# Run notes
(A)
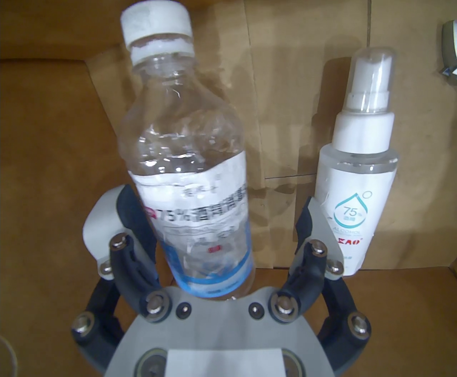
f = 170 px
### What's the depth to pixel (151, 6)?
6.1 centimetres

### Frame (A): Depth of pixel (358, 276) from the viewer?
15.9 centimetres

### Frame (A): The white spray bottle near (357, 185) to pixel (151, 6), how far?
12.2 centimetres

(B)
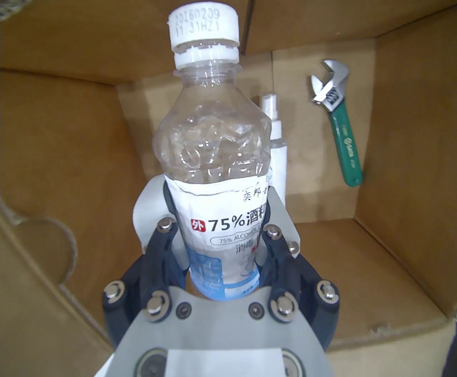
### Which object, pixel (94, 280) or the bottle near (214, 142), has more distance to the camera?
Pixel (94, 280)

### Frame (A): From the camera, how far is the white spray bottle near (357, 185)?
8.5 centimetres

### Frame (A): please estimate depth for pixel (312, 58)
8.9 centimetres

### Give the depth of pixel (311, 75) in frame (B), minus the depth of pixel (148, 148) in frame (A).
10.6 centimetres

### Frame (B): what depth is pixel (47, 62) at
9.7 centimetres

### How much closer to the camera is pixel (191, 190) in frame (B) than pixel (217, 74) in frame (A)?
2.3 centimetres

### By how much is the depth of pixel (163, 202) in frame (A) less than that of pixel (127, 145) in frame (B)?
12.6 centimetres

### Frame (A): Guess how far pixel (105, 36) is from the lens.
8.8 centimetres

